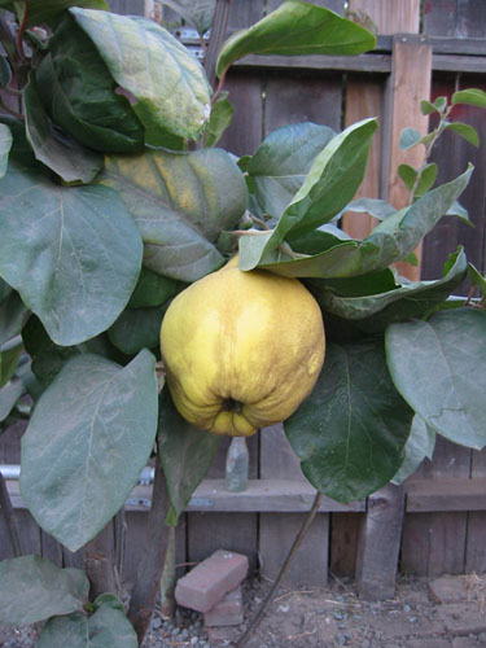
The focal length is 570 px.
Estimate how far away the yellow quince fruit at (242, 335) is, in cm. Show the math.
Edges: (238, 255), (238, 436)
Physical size ~ 10.1 cm
Size in pixels = 436 - 255 = 181 px
Depth = focal length * physical size / size in pixels = 570 * 10.1 / 181 = 31.8 cm
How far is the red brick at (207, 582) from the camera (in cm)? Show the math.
Edges: (180, 606), (244, 555)
Physical size ~ 22.7 cm
Size in pixels = sqrt((244 - 180)**2 + (606 - 555)**2) = 82 px
Depth = focal length * physical size / size in pixels = 570 * 22.7 / 82 = 157.8 cm
